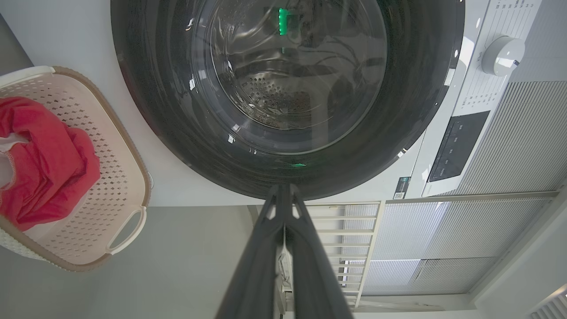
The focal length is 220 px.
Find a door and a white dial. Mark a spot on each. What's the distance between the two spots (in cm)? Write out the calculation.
Door: pixel (177, 132), depth: about 38.9 cm
White dial: pixel (500, 55), depth: about 35.0 cm
Difference across the image: about 58.3 cm
Depth difference = 38.9 - 35.0 = 3.9 cm
Total distance = sqrt(difference across the image^2 + depth difference^2) = sqrt(58.3^2 + 3.9^2) = 58.4 cm
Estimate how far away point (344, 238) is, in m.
2.112
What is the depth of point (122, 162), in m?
0.458
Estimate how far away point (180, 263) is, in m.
0.824
